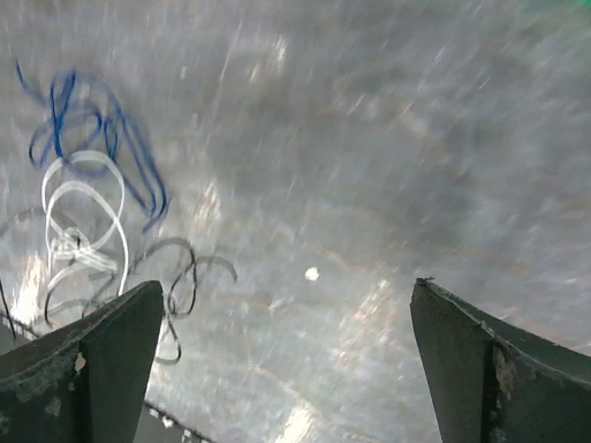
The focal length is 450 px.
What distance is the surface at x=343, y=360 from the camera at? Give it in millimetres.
It's 274 mm away.
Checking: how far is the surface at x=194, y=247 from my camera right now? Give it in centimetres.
Looks like 27.9 cm.
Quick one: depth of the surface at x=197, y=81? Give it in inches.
That's 10.0 in.
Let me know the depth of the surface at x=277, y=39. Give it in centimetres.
Around 24.0 cm.
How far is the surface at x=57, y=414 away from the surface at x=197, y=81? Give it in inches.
That's roughly 8.2 in.
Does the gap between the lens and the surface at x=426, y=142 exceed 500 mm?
Nope.
